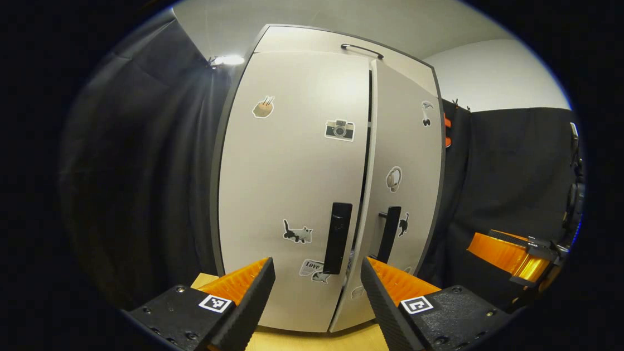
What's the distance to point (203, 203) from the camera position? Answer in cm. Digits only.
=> 65.0
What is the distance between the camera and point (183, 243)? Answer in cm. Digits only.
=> 56.3
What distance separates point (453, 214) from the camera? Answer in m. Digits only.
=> 0.613
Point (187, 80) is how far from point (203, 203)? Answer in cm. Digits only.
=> 60.1
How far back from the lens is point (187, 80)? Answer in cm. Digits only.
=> 49.3
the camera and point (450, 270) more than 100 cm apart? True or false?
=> False.
